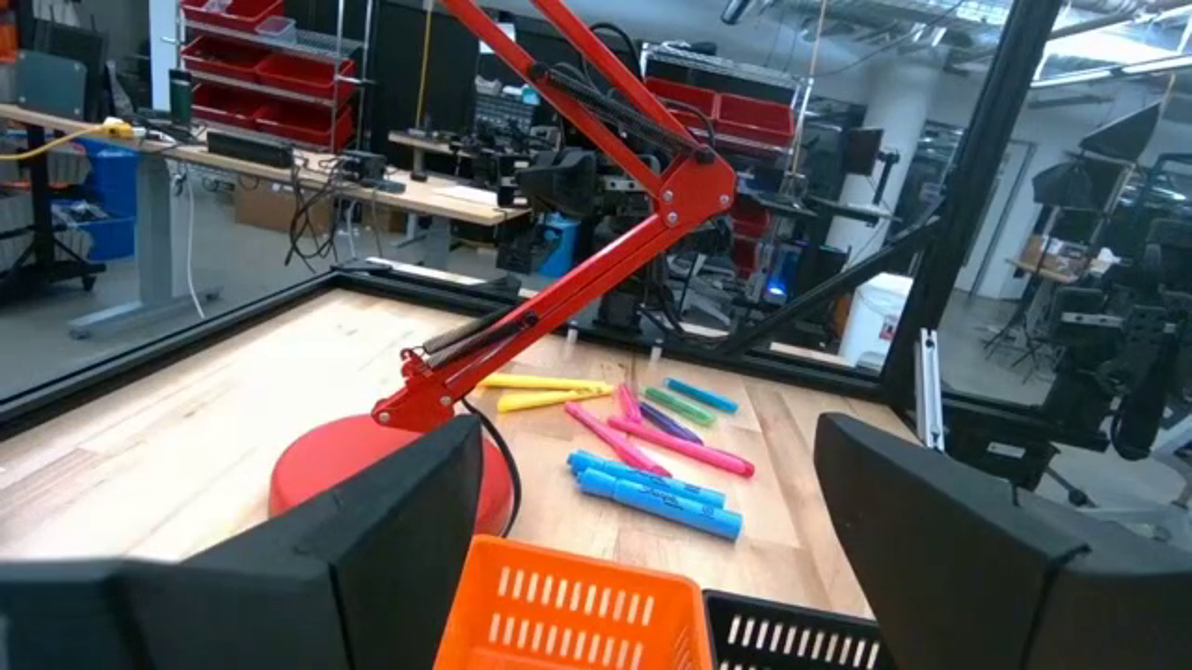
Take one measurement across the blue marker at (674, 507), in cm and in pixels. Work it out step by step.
Actual span: about 11.9 cm
Endpoints: (579, 477), (741, 528)
Span in the image = sqrt((741 - 579)^2 + (528 - 477)^2) = 170 px
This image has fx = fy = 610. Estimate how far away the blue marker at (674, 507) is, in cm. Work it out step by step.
Distance = focal length * actual span / span in the image = 610 * 11.9 / 170 = 42.7 cm
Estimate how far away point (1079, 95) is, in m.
4.449
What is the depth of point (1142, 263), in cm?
62.4
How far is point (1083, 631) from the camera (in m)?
0.055
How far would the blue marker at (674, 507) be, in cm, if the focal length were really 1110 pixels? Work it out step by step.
Distance = focal length * actual span / span in the image = 1110 * 11.9 / 170 = 77.7 cm
